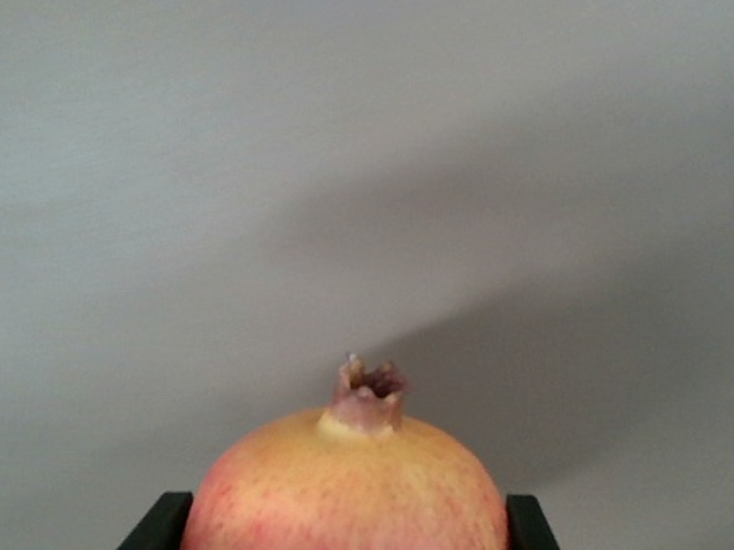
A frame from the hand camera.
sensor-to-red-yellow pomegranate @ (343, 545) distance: 109 mm
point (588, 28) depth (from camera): 214 mm
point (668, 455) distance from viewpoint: 243 mm
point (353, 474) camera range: 119 mm
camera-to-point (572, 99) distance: 219 mm
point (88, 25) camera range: 216 mm
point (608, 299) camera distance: 232 mm
